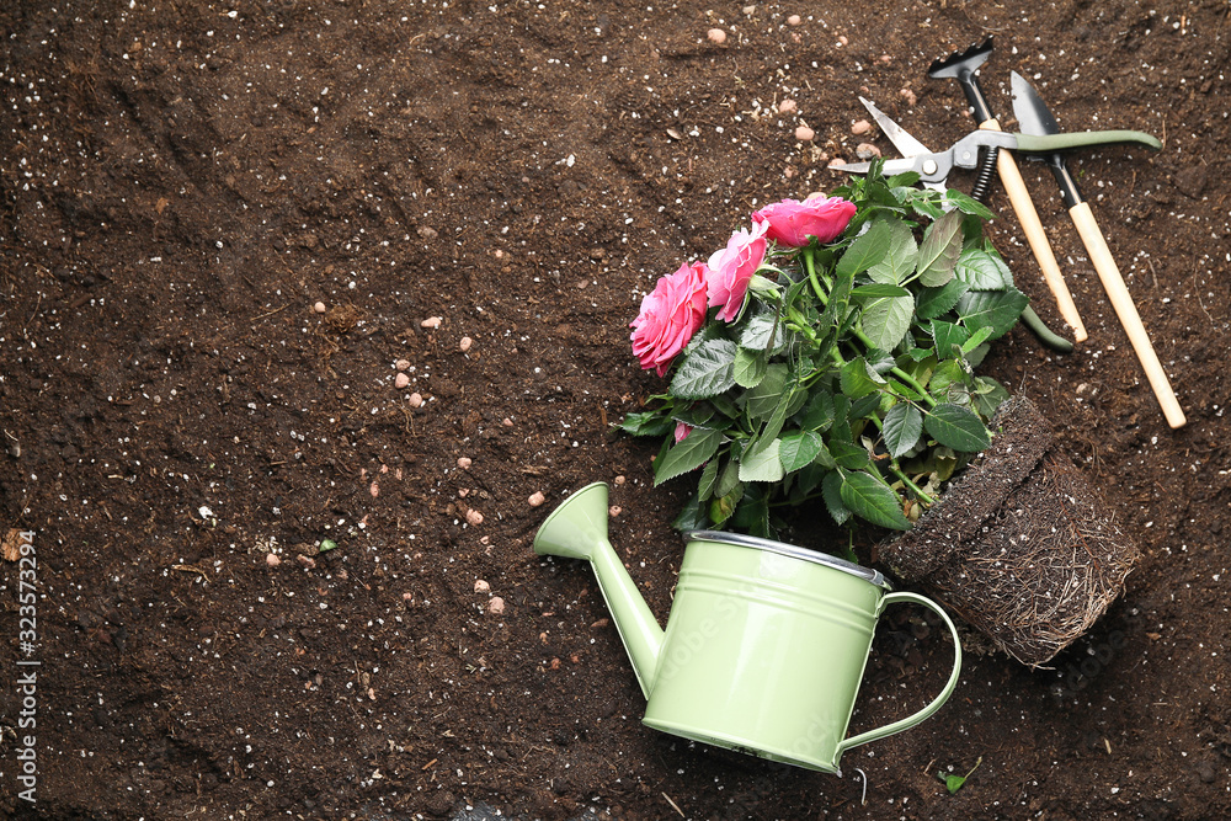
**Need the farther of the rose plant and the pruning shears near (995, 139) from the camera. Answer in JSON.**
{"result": "pruning shears"}

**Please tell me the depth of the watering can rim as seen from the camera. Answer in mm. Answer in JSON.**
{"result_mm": 604}

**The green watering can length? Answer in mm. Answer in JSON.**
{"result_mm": 243}

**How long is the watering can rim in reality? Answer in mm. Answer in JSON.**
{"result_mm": 120}

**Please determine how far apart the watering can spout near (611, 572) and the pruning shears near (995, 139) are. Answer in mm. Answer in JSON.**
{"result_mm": 385}

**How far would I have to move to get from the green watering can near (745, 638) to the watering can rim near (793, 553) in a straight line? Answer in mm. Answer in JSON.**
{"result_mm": 56}

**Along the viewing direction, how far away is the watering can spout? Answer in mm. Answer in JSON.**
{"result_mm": 665}

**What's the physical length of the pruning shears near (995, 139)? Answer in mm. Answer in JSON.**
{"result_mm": 217}

